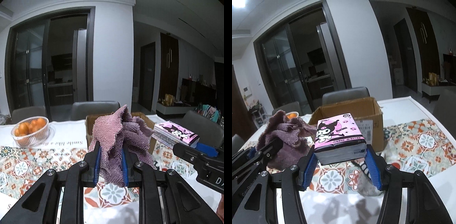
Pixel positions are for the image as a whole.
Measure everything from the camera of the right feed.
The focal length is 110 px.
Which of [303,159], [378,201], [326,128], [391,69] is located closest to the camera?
[303,159]

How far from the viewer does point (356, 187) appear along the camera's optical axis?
0.244m

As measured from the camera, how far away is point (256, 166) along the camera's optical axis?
0.066 metres

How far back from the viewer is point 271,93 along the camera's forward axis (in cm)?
171.6

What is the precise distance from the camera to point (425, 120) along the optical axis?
1.334 ft

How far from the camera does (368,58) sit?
129.3 centimetres

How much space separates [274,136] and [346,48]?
4.756 feet

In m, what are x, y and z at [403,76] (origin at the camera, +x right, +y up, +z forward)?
(2.006, 1.240, 3.068)

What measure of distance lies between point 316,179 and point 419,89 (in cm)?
289.8

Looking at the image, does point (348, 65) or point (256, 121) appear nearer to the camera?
point (348, 65)

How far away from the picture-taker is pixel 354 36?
116.2 centimetres

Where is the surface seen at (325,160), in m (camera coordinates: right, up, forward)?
(-0.019, -0.050, 0.101)

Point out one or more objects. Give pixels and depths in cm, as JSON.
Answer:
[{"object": "towel", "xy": [284, 134], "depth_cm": 13.7}, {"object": "grey sock-like cloth", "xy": [367, 182], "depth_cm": 23.2}, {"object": "patterned tablecloth", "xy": [424, 139], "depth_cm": 31.7}, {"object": "pink Kuromi tissue pack", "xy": [338, 132], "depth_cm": 11.0}]

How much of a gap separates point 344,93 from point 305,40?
3.456 metres

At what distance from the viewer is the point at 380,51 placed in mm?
1229

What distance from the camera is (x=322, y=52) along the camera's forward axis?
10.323ft

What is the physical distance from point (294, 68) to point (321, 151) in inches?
72.43

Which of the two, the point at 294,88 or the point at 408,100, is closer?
the point at 408,100
